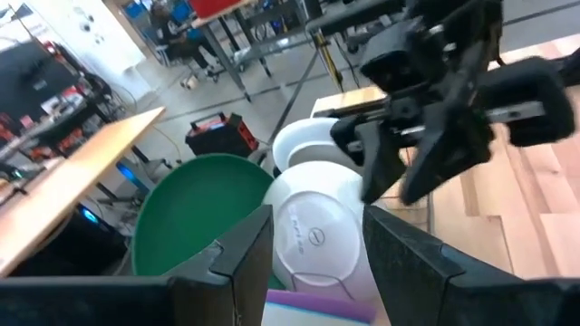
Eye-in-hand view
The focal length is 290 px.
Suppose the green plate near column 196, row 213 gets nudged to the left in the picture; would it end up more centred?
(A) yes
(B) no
B
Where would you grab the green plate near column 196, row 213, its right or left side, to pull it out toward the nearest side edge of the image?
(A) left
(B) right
A
